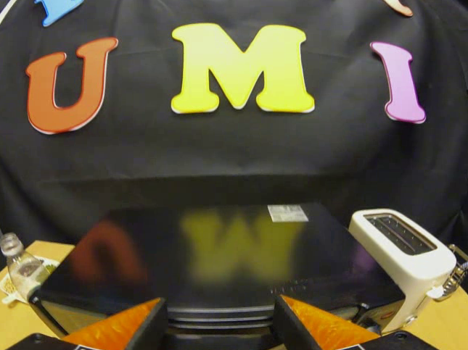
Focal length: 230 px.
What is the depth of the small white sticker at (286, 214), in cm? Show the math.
Physical size ≈ 4.4 cm
Edges: (269, 214), (305, 214)
Apparent size = 305 - 269 = 36 px
Depth = focal length × physical size / apparent size = 230 × 4.4 / 36 = 28.1 cm
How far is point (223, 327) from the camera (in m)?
0.128
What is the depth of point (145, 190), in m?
0.535
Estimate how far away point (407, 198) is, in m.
0.535
